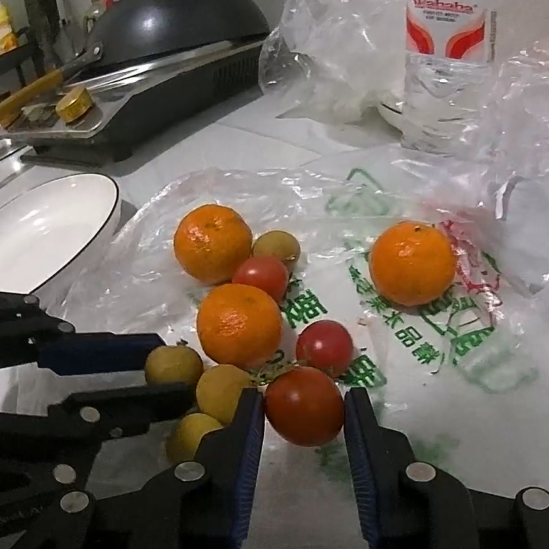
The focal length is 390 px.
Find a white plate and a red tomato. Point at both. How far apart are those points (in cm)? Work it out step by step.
White plate: pixel (44, 236), depth ≈ 27.7 cm
Red tomato: pixel (302, 397), depth ≈ 11.3 cm
Offset in the image plane ≈ 23.7 cm
Depth offset = 27.7 − 11.3 = 16.4 cm
Distance = √(offset in the image plane² + depth offset²) = √(23.7² + 16.4²) = 28.8 cm
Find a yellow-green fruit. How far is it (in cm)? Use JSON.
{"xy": [219, 389], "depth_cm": 15.1}
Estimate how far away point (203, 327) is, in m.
0.167
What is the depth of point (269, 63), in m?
0.361
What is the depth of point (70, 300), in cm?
20.7
